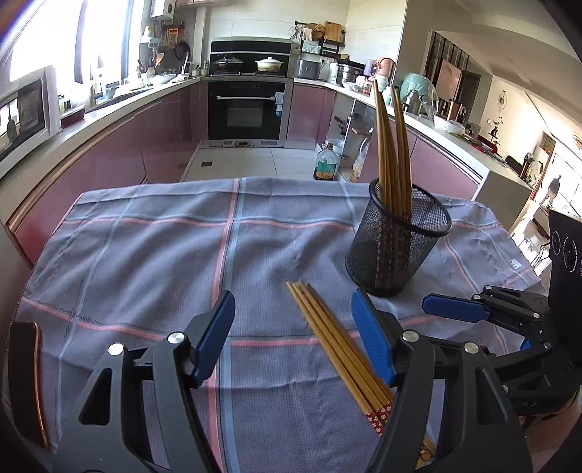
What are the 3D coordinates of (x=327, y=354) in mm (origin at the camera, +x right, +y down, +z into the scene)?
(29, 99, 167)

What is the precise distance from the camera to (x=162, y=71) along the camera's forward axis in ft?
4.78

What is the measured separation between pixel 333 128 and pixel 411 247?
2050mm

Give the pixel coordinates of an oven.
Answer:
[248,108]

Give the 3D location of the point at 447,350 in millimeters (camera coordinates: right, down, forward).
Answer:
(64, 47, 67)

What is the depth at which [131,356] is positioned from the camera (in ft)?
0.20

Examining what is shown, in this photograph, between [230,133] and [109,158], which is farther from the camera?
[230,133]

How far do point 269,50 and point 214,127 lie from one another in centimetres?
108.4

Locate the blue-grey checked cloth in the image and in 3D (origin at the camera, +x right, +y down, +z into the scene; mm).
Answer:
[163, 254], at (-140, 21, 214)

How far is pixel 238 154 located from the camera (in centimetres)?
208.5

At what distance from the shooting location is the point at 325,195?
13.25 inches

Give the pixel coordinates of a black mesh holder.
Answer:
[398, 240]

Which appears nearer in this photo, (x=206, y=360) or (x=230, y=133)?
(x=206, y=360)

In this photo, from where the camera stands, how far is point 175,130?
1253 millimetres

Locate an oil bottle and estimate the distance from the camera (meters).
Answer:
[325, 164], 1.727 meters

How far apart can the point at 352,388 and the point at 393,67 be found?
194.1cm

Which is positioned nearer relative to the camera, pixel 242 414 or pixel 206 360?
pixel 206 360

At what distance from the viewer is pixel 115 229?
22.2cm

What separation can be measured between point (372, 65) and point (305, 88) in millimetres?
723

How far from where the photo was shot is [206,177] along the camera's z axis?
1714 millimetres

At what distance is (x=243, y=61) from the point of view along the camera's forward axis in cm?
182.0
